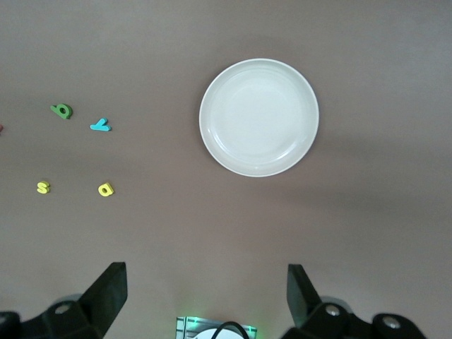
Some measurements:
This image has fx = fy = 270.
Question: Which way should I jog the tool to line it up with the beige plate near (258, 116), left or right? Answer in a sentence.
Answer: For alignment with the beige plate near (258, 116), the direction of travel is right.

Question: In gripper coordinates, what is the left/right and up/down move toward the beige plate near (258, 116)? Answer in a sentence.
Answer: The sideways and vertical offset from the gripper's axis to the beige plate near (258, 116) is 67 mm to the right and 117 mm up.

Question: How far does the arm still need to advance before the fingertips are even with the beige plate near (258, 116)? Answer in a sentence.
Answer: The along-axis distance from the fingertips to the beige plate near (258, 116) works out to 323 mm.

